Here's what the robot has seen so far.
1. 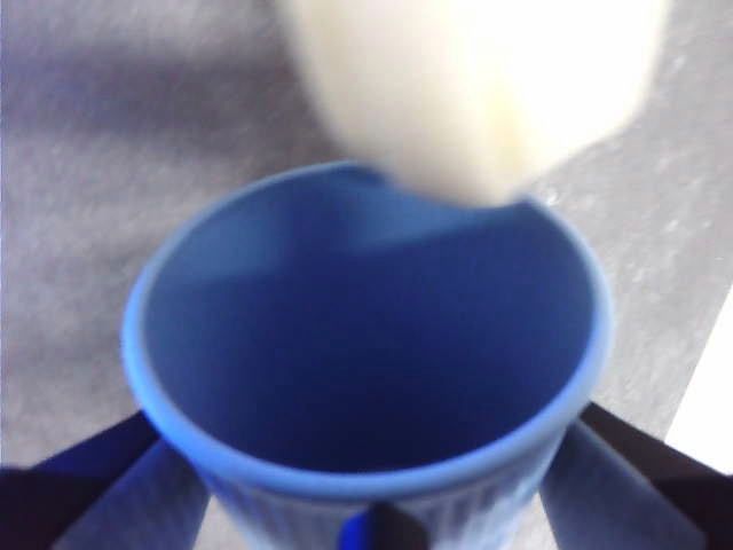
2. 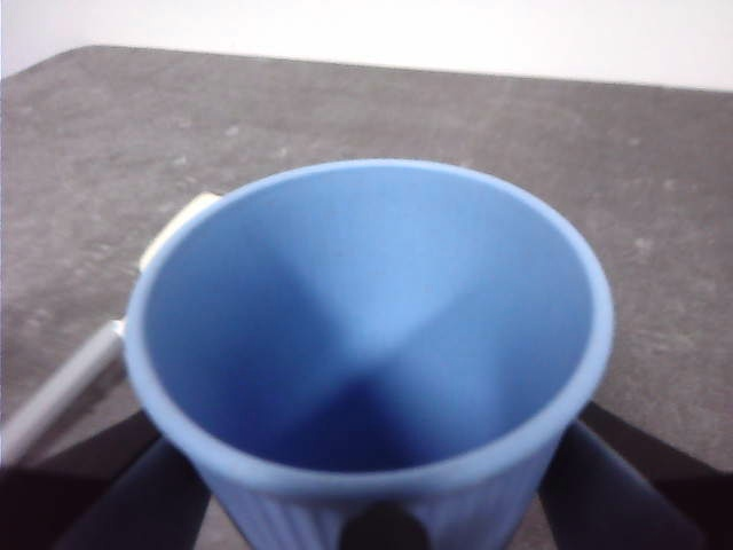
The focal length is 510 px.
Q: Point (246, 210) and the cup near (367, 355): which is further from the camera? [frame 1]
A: cup near (367, 355)
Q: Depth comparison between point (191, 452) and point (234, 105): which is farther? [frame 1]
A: point (234, 105)
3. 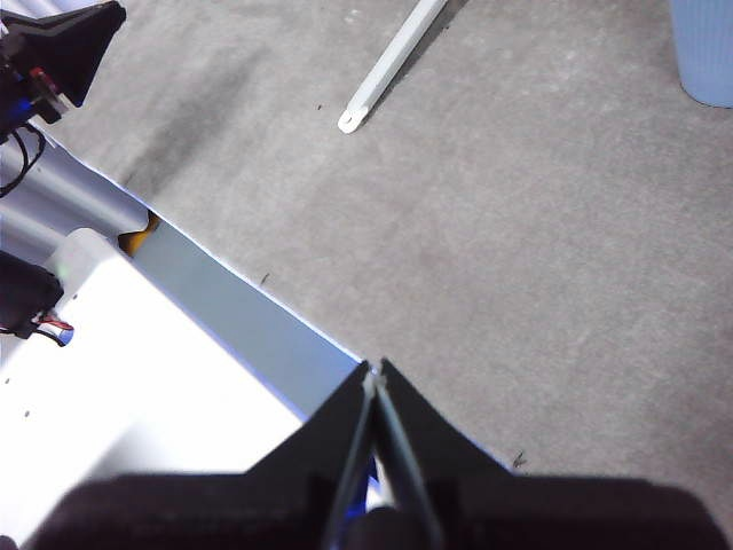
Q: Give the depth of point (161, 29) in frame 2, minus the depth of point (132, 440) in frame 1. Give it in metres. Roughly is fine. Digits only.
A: 0.67
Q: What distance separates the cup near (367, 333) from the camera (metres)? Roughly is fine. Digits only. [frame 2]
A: 0.14
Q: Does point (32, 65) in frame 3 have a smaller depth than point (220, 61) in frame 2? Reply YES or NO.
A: YES
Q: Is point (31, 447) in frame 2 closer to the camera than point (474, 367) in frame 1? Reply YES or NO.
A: NO
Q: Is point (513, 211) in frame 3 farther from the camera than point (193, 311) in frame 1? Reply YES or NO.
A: YES
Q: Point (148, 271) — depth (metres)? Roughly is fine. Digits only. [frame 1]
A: 0.08
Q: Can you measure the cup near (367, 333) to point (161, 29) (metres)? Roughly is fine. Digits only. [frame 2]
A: 0.78
